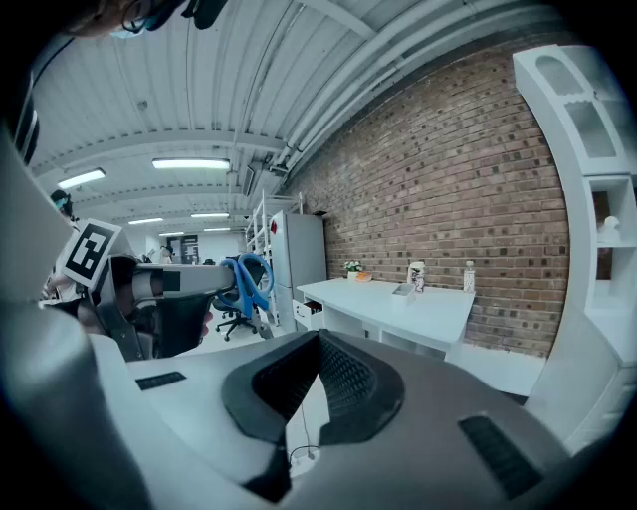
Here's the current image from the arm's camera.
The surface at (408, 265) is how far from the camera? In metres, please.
1.05 metres

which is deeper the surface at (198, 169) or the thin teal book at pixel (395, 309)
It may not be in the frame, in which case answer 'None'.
None

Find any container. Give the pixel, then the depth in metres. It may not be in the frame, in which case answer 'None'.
(402, 290), 0.75 metres

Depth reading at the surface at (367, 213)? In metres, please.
1.34 metres

